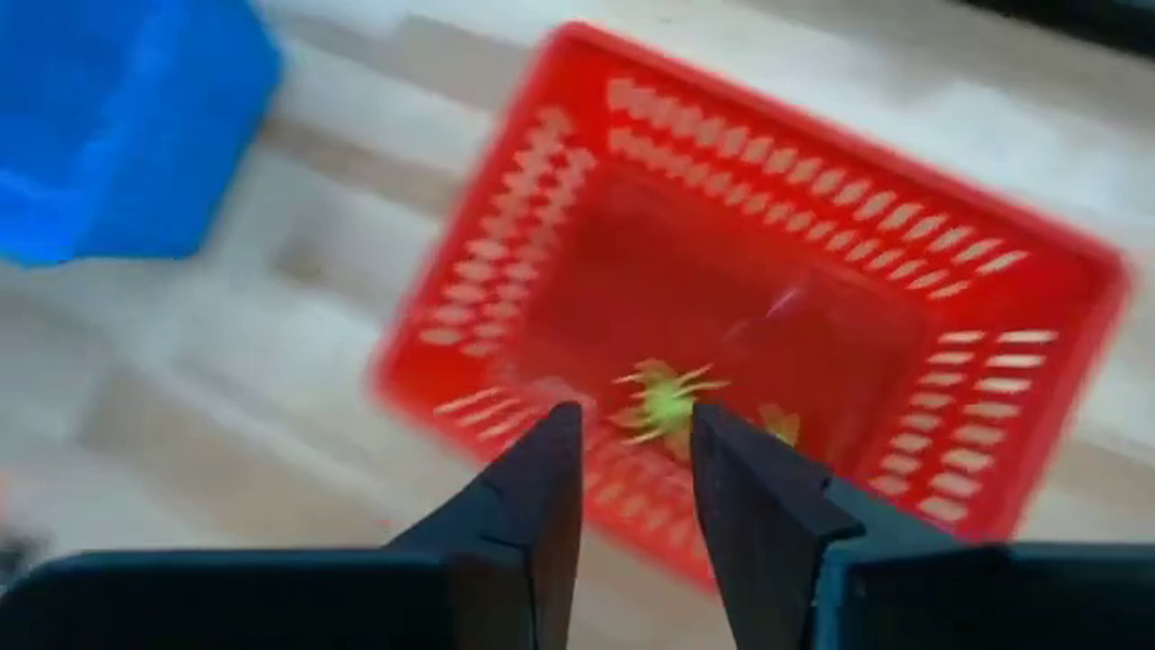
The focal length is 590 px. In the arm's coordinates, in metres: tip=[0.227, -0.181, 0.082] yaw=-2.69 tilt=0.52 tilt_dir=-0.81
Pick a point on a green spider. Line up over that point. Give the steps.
Green spider: at (666, 401)
Going straight down, the gripper lands at: (667, 418)
Error right in the picture ≈ 0.000 m
Error up in the picture ≈ 0.005 m
Picture right, in the arm's axes = (cos(yaw), sin(yaw)) = (cos(-2.69), sin(-2.69)) = (-0.900, -0.436)
Picture up, in the arm's axes = (-sin(yaw), cos(yaw)) = (0.436, -0.900)
Move = error right · picture right + error up · picture up = 0.000 · (-0.900, -0.436) + 0.005 · (0.436, -0.900) = (0.002, -0.005) m
Target = tip + move = (0.227, -0.181) + (0.002, -0.005) = (0.229, -0.186) m
Length of the move = √(0.002² + (-0.005)²) = 0.005 m
Lined up before moving (within 0.02 m)? 0.005 < 0.02, so yes
